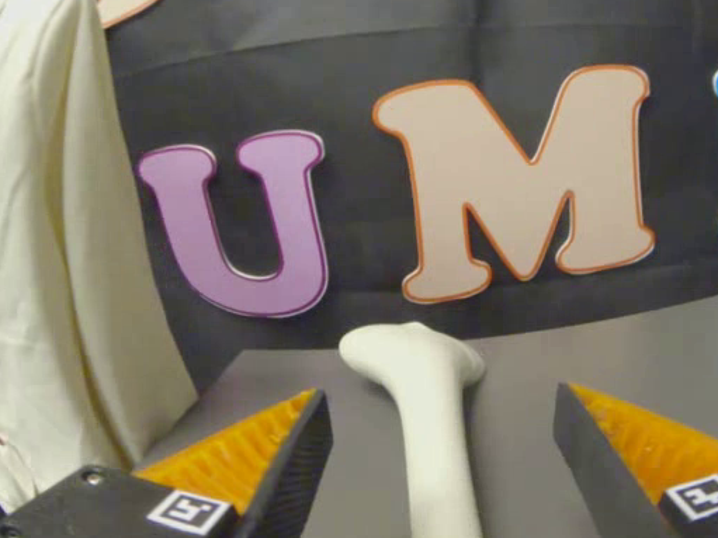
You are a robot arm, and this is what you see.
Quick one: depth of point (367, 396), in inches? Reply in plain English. Point (367, 396) lies at roughly 14.9 in from the camera.
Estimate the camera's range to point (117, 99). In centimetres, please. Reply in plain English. The range from the camera to point (117, 99) is 55.8 cm.
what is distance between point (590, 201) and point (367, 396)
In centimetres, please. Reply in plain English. Point (590, 201) and point (367, 396) sit about 36.0 cm from each other.
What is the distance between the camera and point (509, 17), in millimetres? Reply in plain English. The depth of point (509, 17) is 432 mm.
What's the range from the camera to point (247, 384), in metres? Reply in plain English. In this image, the depth of point (247, 384) is roughly 0.417 m.
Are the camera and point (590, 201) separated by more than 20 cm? Yes.
